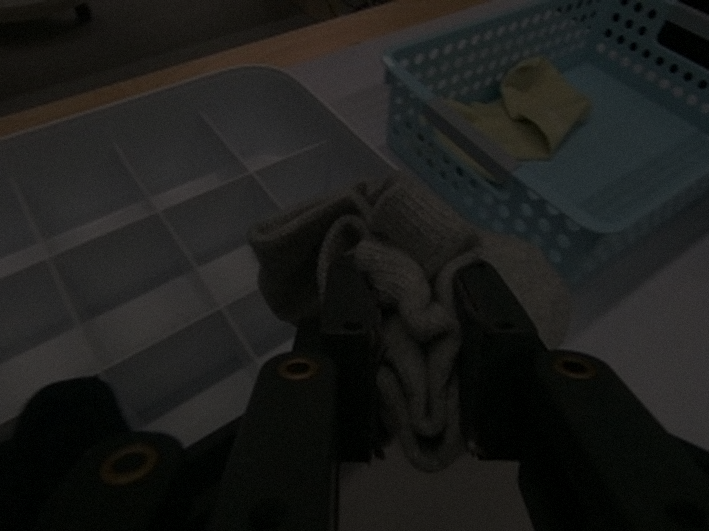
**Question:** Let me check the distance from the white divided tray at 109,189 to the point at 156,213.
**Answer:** approximately 8.0 cm

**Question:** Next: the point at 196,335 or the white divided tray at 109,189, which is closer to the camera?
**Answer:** the point at 196,335

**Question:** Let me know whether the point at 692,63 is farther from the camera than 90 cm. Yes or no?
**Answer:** no

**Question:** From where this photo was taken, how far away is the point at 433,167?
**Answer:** approximately 36.6 cm

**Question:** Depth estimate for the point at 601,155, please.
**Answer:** approximately 41.6 cm

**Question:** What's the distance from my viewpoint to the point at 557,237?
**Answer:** approximately 29.1 cm

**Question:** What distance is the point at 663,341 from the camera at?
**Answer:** approximately 31.0 cm

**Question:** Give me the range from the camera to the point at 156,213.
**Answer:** approximately 27.7 cm

